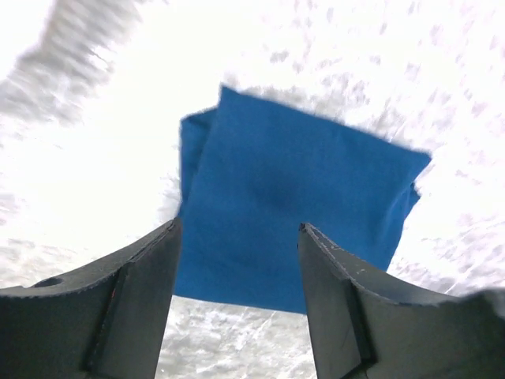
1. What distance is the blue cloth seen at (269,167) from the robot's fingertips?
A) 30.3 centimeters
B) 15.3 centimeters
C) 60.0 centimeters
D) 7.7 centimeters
B
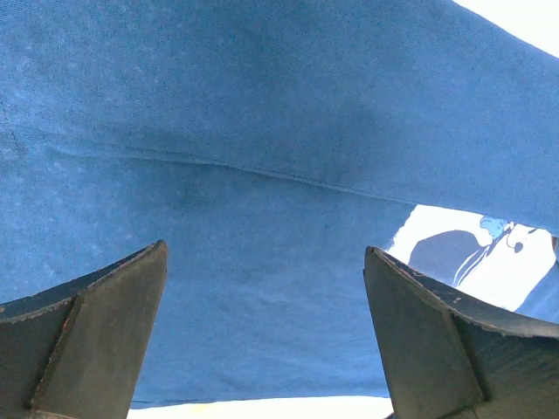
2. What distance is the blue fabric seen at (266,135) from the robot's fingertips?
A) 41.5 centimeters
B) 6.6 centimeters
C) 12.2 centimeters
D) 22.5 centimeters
B
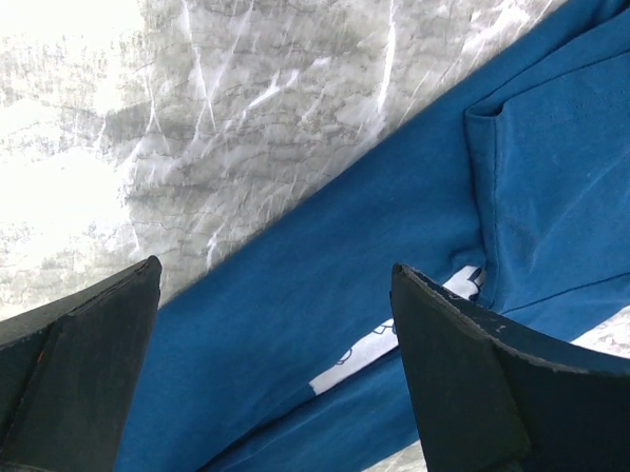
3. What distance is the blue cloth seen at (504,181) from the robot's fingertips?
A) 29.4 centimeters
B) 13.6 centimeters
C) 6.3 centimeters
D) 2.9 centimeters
B
